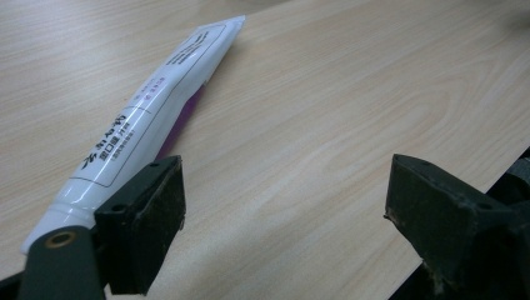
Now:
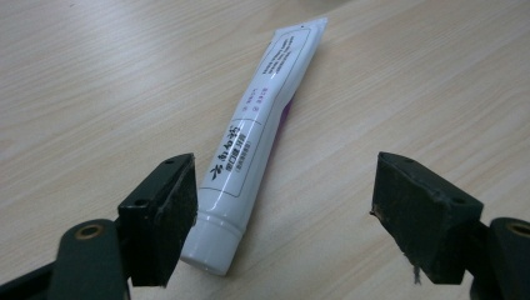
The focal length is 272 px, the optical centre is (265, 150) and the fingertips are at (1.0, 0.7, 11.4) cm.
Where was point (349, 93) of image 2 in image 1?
[262, 89]
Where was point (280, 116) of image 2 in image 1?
[182, 108]
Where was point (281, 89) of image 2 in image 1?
[182, 80]
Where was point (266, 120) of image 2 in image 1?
[158, 109]
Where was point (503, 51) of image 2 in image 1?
[409, 58]
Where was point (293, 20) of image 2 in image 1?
[218, 18]
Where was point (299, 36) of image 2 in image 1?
[213, 32]
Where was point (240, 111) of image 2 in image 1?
[132, 100]
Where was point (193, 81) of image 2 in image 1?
[102, 72]
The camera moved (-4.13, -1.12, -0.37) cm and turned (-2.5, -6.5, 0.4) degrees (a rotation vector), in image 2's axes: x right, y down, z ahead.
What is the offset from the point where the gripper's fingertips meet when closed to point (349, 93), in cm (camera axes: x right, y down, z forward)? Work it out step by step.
Same point in image 1: (262, 89)
Lens distortion: small
With the camera's turn undone = (262, 89) rotated by (2.5, 6.5, -0.4) degrees = (293, 76)
Shift in x = 293 - 349 = -56 px
Pixels from centre = 293 - 265 = 28 px
Depth = (focal length * move right - pixels from centre * move ahead) / shift = (272 * (-4.13) - 28 * (-0.37)) / (-56) = (-1123.36 - (-10.36)) / (-56) = -1113 / (-56) = 19.9 cm
Right of the camera = (x - centre x) * depth / focal length = (349 - 265) * 19.9 / 272 = 6.1 cm
Down from the camera = (y - centre y) * depth / focal length = (93 - 150) * 19.9 / 272 = -4.2 cm
Offset = (right, down, depth) - fingertips = (6.1, -4.2, 19.9) - (1.0, 0.7, 11.4) = (5.1, -4.9, 8.5) cm
Would closing now pinch that exact spot? no
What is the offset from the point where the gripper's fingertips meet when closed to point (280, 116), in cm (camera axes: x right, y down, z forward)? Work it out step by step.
Same point in image 1: (182, 108)
Lens distortion: small
With the camera's turn undone = (182, 108) rotated by (2.5, 6.5, -0.4) degrees = (214, 98)
Shift in x = 214 - 280 = -66 px
Pixels from centre = 214 - 265 = -51 px
Depth = (focal length * move right - pixels from centre * move ahead) / shift = (272 * (-4.13) - (-51) * (-0.37)) / (-66) = (-1123.36 - 18.87) / (-66) = -1142.23 / (-66) = 17.3 cm
Right of the camera = (x - centre x) * depth / focal length = (280 - 265) * 17.3 / 272 = 1.0 cm
Down from the camera = (y - centre y) * depth / focal length = (116 - 150) * 17.3 / 272 = -2.2 cm
Offset = (right, down, depth) - fingertips = (1.0, -2.2, 17.3) - (1.0, 0.7, 11.4) = (0.0, -2.9, 5.9) cm
Would closing now pinch that exact spot? no
